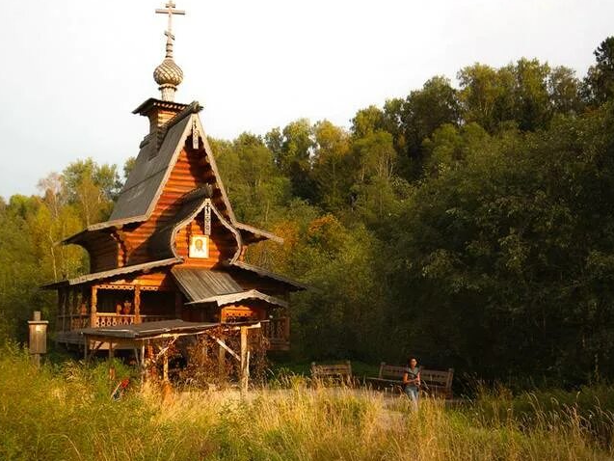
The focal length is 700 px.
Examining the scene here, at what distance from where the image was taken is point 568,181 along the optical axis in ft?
51.2

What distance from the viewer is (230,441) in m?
7.57

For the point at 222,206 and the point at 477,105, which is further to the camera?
the point at 477,105

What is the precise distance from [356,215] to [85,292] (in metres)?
29.7

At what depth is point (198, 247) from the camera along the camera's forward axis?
2372 cm

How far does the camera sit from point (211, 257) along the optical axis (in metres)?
24.1

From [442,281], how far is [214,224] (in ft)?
31.8

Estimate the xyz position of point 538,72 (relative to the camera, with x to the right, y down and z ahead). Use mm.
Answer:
(18386, -12525, 55660)

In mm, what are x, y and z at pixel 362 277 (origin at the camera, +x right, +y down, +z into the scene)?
(2265, 1895, 28387)

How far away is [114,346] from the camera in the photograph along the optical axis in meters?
16.8

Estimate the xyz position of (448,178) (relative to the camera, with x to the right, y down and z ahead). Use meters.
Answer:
(3.77, -1.37, 18.63)

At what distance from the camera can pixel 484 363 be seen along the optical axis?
61.1 feet

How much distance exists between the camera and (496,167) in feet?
58.3

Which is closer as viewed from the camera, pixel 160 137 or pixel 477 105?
pixel 160 137

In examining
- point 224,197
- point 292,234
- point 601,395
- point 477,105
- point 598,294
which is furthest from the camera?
point 477,105

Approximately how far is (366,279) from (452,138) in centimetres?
2808

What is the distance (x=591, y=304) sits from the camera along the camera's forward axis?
13621 mm

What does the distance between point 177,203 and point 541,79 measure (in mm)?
39394

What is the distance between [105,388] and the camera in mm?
8050

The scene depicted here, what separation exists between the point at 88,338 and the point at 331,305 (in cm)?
1454

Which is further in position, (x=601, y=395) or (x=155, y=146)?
(x=155, y=146)

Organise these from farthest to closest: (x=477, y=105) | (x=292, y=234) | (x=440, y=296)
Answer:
1. (x=477, y=105)
2. (x=292, y=234)
3. (x=440, y=296)

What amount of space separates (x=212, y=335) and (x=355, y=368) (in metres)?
11.9
